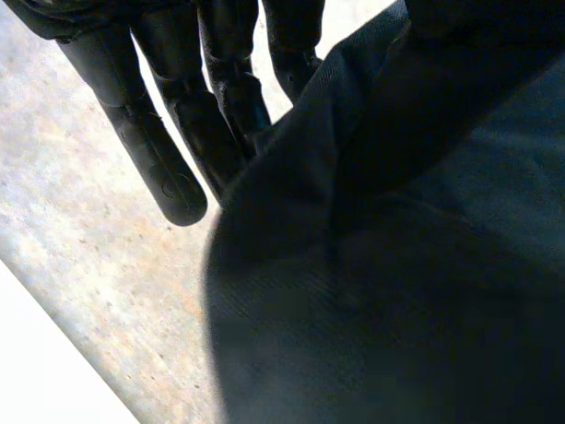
From the surface at 154,376 to the surface at 57,126 it is 22.2 in.
Relative to the camera, the surface at 2,104 sits at a depth of 30.4 in.
From the lens, the surface at 30,223 is about 29.1 in away.
The surface at 51,182 is at a depth of 29.7 in.
The distance from the camera to the surface at 178,317 is 28.5 in.
Relative to the camera, the surface at 57,126 sits at a depth of 30.5 in.
